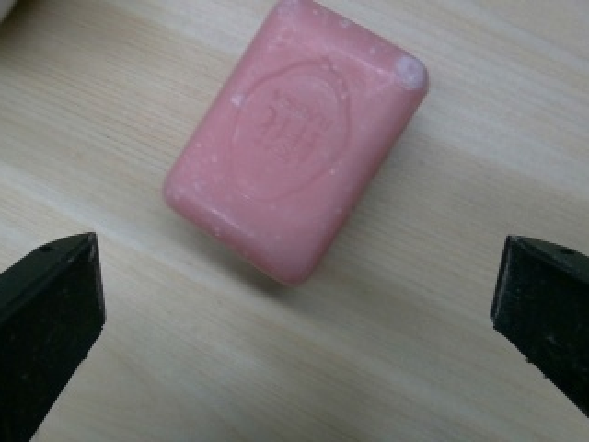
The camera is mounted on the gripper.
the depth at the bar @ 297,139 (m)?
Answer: 0.11 m.
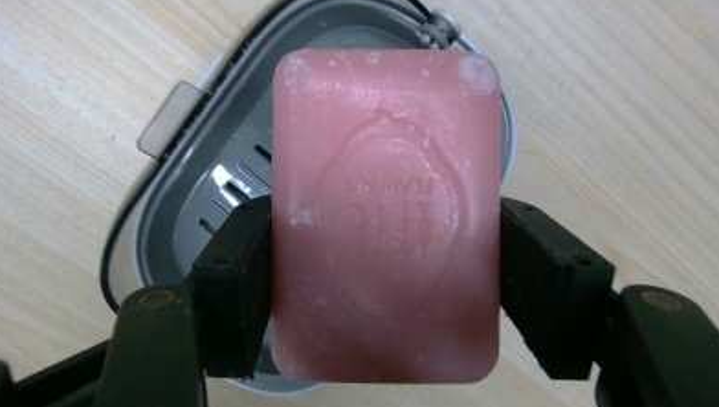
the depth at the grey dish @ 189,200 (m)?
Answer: 0.14 m.
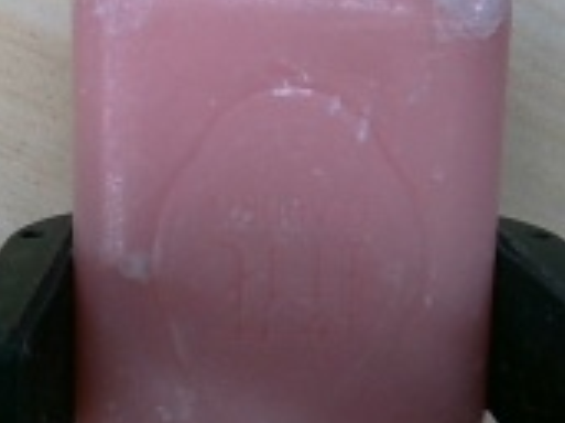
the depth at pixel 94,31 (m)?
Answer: 0.07 m.
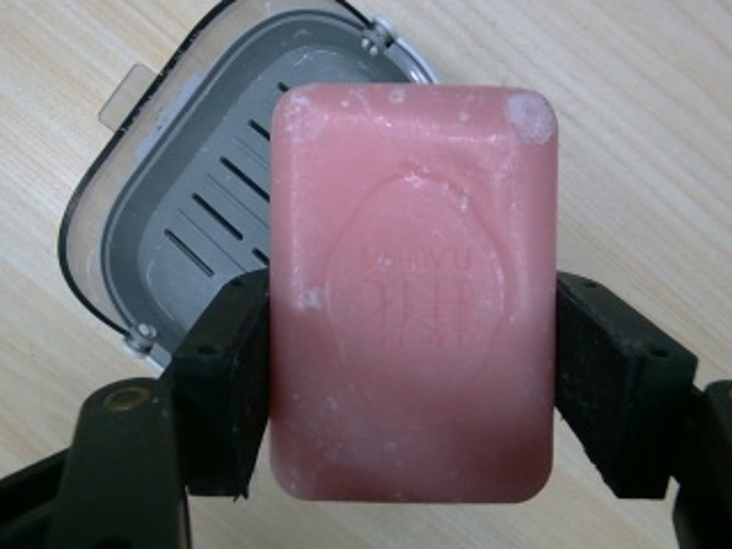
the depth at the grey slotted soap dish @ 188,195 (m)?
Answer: 0.18 m.
